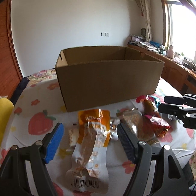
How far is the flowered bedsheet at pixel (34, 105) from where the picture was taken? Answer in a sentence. Looking through the camera, the flowered bedsheet at pixel (34, 105) is about 0.241 m away.
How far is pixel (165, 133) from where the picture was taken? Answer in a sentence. Looking through the camera, pixel (165, 133) is about 0.172 m away.
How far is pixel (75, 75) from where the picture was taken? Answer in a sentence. Looking through the camera, pixel (75, 75) is about 0.167 m away.
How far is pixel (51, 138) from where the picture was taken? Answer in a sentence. Looking through the camera, pixel (51, 138) is about 0.075 m away.
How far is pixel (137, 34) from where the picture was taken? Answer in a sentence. Looking through the camera, pixel (137, 34) is about 1.734 m away.
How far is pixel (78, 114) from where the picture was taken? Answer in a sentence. Looking through the camera, pixel (78, 114) is about 0.189 m away.
